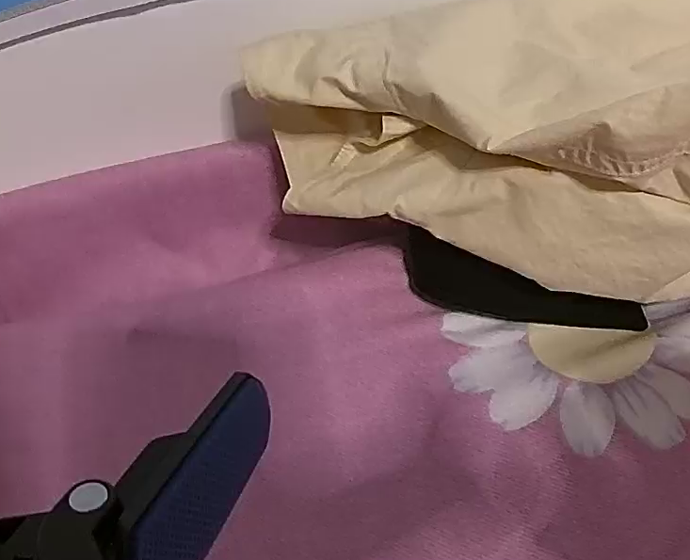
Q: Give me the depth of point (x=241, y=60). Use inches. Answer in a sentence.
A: The camera is 11.6 in from point (x=241, y=60).
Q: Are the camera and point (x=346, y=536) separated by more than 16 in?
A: No
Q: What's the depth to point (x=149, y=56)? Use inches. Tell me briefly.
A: Maybe 12.1 in.
